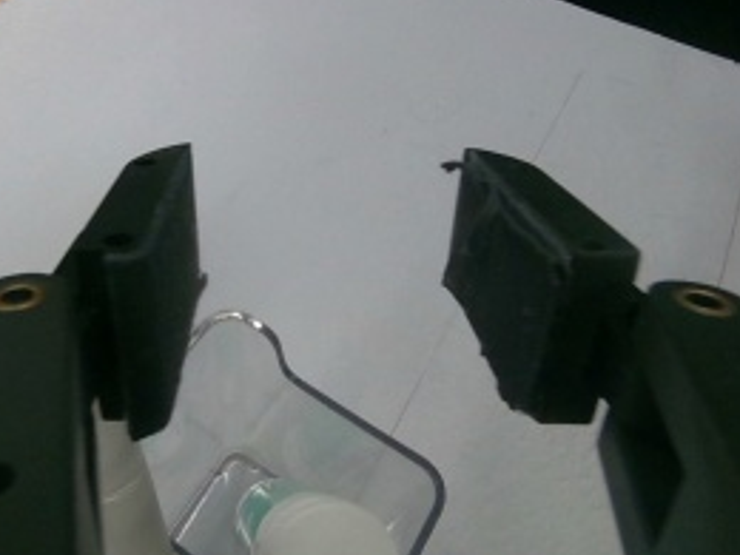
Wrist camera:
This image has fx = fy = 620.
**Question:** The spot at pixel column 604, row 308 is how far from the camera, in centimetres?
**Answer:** approximately 8.7 cm

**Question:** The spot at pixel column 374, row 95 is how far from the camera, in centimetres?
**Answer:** approximately 32.4 cm

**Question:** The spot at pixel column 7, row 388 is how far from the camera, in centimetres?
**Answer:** approximately 6.1 cm

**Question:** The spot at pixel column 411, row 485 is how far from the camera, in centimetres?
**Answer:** approximately 22.1 cm

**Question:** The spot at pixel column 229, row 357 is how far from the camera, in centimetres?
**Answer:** approximately 23.4 cm

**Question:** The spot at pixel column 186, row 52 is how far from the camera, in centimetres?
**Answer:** approximately 32.1 cm

